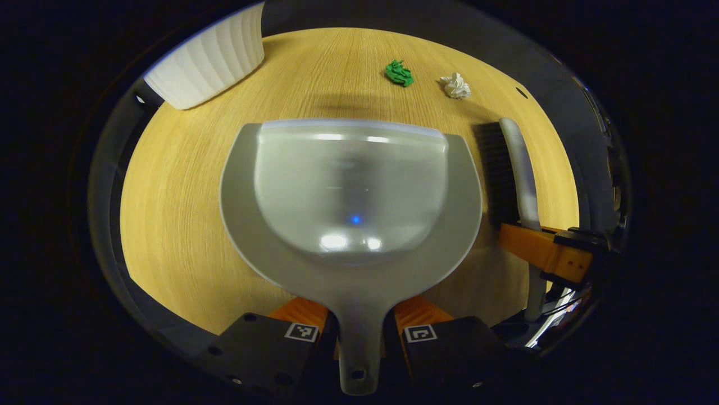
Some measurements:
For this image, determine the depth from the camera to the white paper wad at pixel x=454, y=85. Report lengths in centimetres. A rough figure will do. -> Approximately 15 centimetres.
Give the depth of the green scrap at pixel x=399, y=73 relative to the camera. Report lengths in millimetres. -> 148 millimetres.
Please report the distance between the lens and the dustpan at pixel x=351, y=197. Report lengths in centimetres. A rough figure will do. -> I'd estimate 14 centimetres.
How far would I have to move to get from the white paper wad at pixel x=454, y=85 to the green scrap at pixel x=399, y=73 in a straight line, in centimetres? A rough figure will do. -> Approximately 7 centimetres.
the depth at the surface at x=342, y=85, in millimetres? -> Maybe 158 millimetres.
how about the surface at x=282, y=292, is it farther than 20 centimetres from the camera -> Nope.
